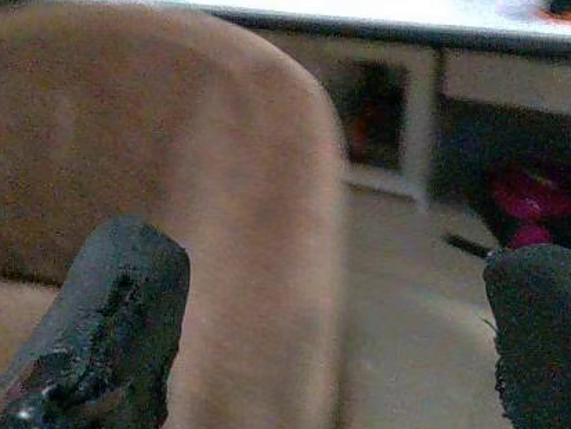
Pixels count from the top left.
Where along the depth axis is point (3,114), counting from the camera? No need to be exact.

73 centimetres.

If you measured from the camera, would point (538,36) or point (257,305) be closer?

Point (257,305).

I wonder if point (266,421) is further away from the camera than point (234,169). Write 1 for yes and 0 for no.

0

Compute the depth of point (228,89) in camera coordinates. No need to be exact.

59 centimetres.

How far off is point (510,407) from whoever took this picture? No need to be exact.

9 centimetres.

